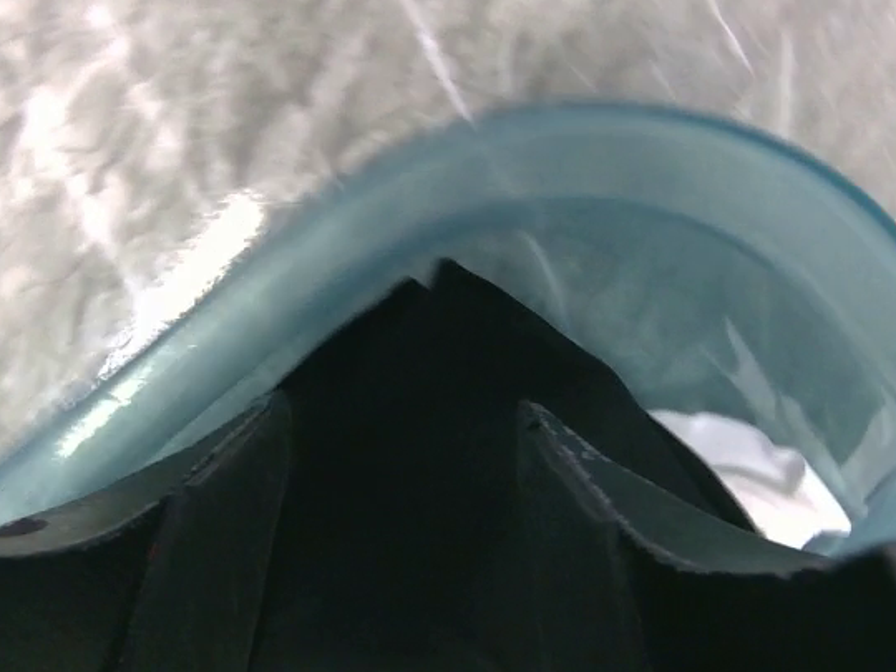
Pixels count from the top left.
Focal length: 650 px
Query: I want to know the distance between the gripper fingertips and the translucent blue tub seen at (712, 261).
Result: It measures 110 mm.
